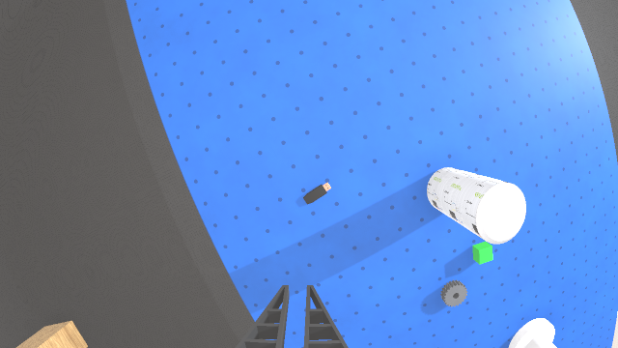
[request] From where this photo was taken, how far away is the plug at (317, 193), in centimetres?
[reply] ~35.0 centimetres.
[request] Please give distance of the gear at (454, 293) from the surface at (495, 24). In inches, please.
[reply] ~14.1 inches.
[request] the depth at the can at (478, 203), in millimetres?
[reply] ~220 millimetres.
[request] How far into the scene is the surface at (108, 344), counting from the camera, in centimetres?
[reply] ~128.0 centimetres.
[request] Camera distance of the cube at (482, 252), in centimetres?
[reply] ~33.5 centimetres.
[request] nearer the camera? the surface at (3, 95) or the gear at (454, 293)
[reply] The gear at (454, 293).
